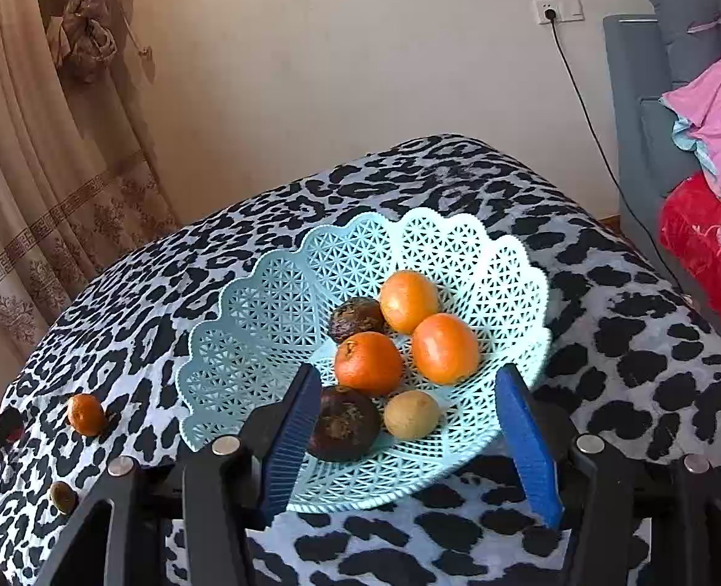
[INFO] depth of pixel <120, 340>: 37.2 centimetres
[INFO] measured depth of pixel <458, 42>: 96.5 centimetres
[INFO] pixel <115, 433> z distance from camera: 26.9 centimetres
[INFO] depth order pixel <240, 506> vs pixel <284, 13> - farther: pixel <284, 13>
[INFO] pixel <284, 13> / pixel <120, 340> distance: 109.1 centimetres
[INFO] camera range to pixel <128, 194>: 119.7 centimetres
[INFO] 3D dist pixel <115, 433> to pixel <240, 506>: 29.5 centimetres
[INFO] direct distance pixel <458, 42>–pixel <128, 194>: 127.1 centimetres
